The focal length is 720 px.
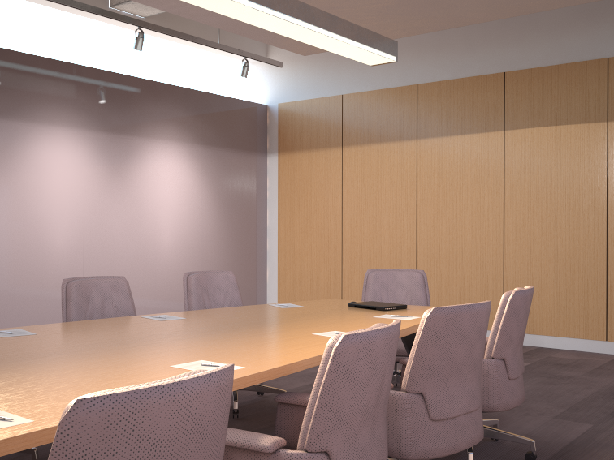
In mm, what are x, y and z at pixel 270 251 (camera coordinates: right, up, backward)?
(-513, -299, -10171)

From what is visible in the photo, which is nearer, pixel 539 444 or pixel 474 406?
pixel 474 406

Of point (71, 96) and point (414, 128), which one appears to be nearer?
point (71, 96)

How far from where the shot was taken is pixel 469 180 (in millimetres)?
8401

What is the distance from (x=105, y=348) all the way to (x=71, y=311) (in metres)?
1.49

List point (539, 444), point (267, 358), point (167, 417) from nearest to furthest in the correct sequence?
point (167, 417)
point (267, 358)
point (539, 444)

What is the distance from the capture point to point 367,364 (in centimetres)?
221

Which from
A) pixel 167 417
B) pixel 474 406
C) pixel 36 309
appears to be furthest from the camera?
pixel 36 309

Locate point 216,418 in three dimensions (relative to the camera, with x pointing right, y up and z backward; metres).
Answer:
(-0.20, -0.41, -1.58)

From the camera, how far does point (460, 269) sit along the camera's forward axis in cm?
846

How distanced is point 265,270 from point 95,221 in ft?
9.81

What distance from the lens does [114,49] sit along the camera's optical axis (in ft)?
27.7

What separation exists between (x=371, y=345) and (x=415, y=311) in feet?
7.78

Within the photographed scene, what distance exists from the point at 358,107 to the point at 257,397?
492cm

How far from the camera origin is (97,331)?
3.55 m

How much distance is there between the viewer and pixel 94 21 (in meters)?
8.22

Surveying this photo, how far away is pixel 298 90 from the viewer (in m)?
9.89

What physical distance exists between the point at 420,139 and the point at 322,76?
1728 millimetres

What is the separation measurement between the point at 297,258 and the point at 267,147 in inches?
65.3

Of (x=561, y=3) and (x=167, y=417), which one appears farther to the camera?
(x=561, y=3)

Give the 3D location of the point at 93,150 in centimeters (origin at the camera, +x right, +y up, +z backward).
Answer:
(-234, 87, -781)

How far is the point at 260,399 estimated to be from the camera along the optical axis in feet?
17.5

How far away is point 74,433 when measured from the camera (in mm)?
1296
